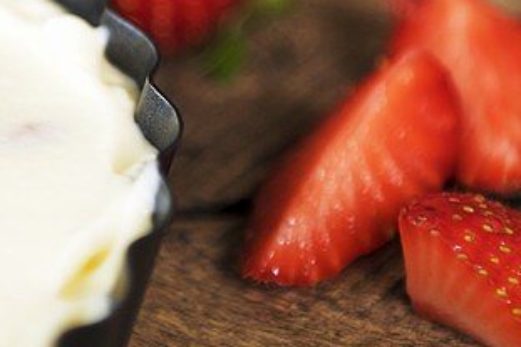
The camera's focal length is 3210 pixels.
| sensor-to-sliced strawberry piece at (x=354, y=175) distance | 34.3 centimetres. |
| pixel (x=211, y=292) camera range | 34.6 centimetres. |
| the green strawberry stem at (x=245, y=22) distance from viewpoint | 37.9 centimetres. |
